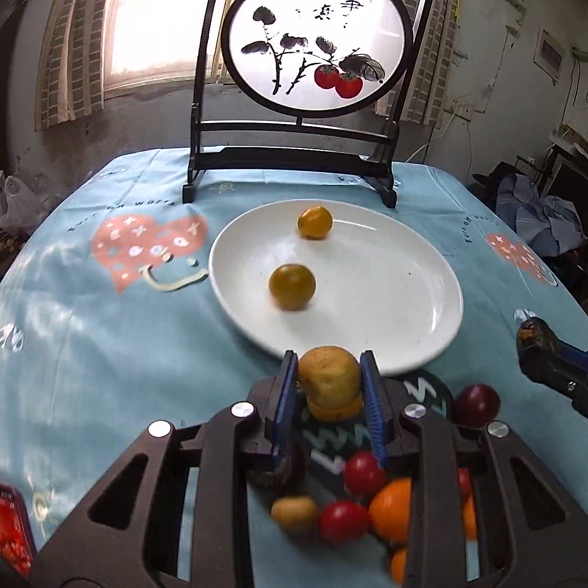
Which side of the white plate at (389, 295) would you tap to send it away from the middle of the picture, left or right?
=> left
If I add a logo on one half, which half makes it overlap the part of the white plate at (389, 295), right or left?
=> right
